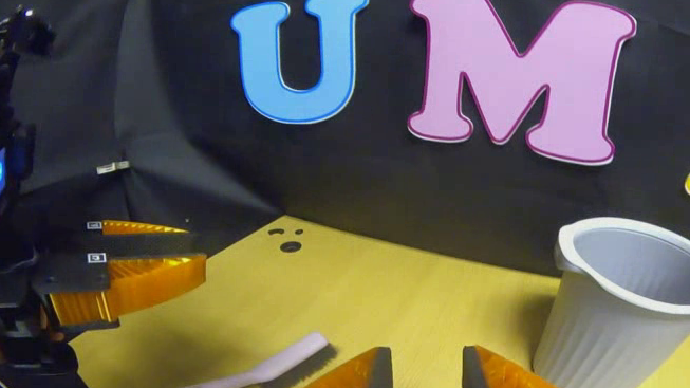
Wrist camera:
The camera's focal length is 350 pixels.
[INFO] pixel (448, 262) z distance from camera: 64.5 centimeters.
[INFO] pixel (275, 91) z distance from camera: 60.1 centimeters.
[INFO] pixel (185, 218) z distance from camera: 78.6 centimeters.
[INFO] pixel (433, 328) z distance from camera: 48.6 centimeters.
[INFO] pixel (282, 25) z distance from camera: 52.5 centimeters.
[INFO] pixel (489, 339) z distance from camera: 44.3 centimeters.
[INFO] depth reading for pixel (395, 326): 50.0 centimeters.
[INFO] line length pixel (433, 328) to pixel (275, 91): 54.5 centimeters.
